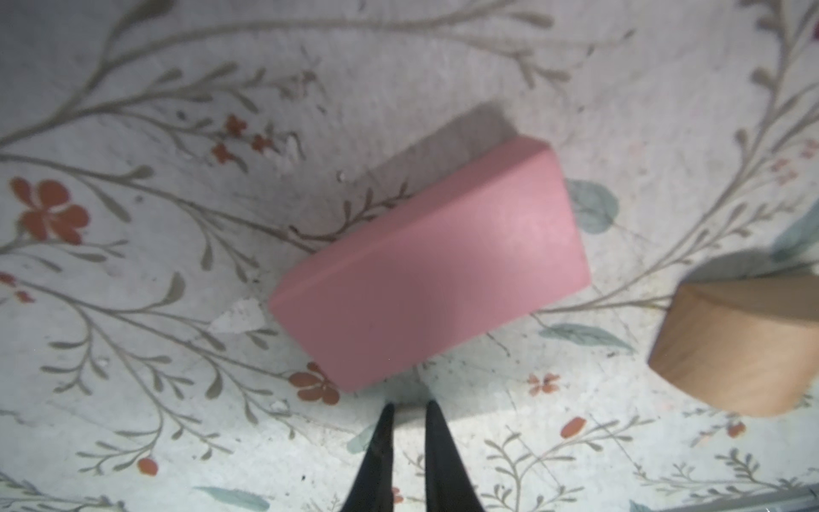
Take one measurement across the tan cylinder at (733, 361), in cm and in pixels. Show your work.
Actual size ~ 3.2 cm
Edges: (733, 278), (733, 412)
Apparent size = 412 - 278 = 134 px
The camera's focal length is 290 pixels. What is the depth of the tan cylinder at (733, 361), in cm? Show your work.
Depth = focal length * actual size / apparent size = 290 * 3.2 / 134 = 6.9 cm
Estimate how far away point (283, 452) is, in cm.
10.3
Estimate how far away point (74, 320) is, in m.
0.076
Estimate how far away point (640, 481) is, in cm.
11.8
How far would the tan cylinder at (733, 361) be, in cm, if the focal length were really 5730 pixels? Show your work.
Depth = focal length * actual size / apparent size = 5730 * 3.2 / 134 = 136.8 cm
